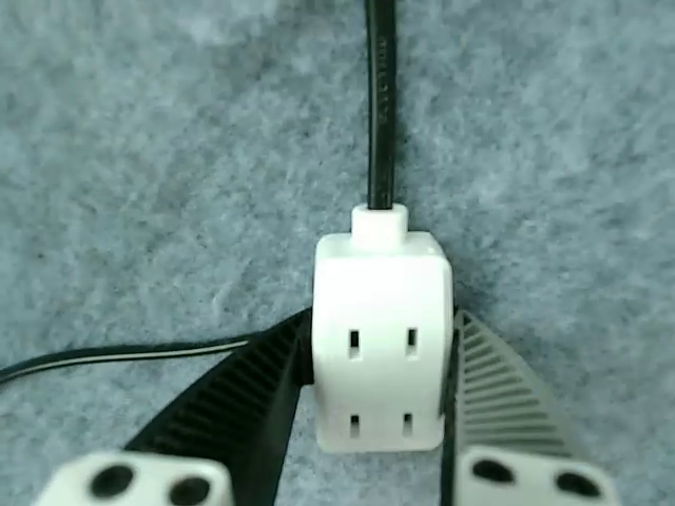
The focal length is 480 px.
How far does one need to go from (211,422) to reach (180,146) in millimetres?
70

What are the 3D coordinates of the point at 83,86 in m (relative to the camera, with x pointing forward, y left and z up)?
(0.118, 0.060, 0.039)

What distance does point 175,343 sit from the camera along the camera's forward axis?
0.147m

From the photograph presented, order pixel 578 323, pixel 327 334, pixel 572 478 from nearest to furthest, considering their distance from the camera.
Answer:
pixel 572 478 < pixel 327 334 < pixel 578 323

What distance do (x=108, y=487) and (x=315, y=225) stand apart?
0.080m

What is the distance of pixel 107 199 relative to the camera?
12.9 centimetres

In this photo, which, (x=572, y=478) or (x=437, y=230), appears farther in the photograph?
(x=437, y=230)

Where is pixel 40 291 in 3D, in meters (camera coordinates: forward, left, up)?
(0.138, 0.083, -0.013)

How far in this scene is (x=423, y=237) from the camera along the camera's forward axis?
0.388 feet

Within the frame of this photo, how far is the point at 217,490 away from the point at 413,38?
0.101 m

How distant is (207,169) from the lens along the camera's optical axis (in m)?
0.126

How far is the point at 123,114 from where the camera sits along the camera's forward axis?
121 millimetres

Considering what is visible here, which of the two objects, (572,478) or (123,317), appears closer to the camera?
(572,478)

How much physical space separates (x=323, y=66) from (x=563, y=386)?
120 mm

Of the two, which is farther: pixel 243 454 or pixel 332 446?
pixel 332 446

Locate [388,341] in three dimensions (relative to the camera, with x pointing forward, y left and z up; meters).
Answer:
(0.111, -0.014, -0.022)

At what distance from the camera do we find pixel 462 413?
0.087m

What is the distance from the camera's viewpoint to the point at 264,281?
0.140m

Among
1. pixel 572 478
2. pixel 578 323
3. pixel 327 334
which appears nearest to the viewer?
pixel 572 478

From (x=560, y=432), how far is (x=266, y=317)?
0.086m

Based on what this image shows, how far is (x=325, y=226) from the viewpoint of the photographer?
133mm

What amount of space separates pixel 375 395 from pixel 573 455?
4.8 cm

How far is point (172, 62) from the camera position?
11.6 centimetres
